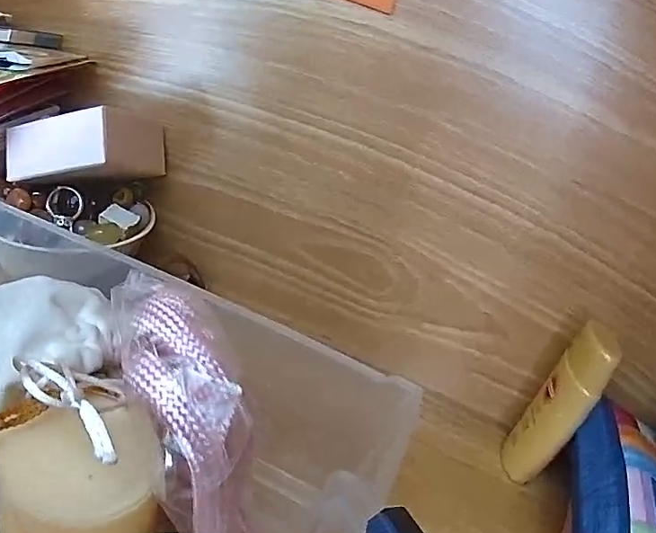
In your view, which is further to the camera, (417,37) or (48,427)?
(417,37)

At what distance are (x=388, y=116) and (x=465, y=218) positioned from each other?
0.233 feet

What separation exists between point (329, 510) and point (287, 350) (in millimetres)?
77

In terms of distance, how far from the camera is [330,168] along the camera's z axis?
1.067ft

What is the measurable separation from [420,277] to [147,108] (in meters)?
0.198

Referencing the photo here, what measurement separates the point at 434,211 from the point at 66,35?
0.260 metres

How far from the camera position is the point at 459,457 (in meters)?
0.315

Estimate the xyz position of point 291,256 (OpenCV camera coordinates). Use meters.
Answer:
(-0.023, -0.006, 0.349)

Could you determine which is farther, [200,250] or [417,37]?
[200,250]

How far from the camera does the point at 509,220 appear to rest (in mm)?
311

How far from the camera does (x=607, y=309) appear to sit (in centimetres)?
31.1

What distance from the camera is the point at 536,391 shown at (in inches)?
13.43

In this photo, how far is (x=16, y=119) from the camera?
0.951 ft

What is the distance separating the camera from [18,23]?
0.326 metres

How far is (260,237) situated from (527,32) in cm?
20.7

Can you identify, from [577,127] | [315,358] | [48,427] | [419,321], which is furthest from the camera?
[419,321]

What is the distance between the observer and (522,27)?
0.884ft

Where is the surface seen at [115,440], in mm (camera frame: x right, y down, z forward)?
(-64, 53, 154)

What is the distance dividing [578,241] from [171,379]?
25.7 centimetres

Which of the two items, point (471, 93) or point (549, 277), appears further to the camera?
point (549, 277)

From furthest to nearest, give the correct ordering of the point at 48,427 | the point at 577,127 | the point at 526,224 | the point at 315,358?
the point at 526,224 → the point at 577,127 → the point at 315,358 → the point at 48,427

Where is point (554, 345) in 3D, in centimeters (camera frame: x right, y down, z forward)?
(14.4, 4.2, 32.8)

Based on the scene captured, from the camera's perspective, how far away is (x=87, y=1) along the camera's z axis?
31.3 cm
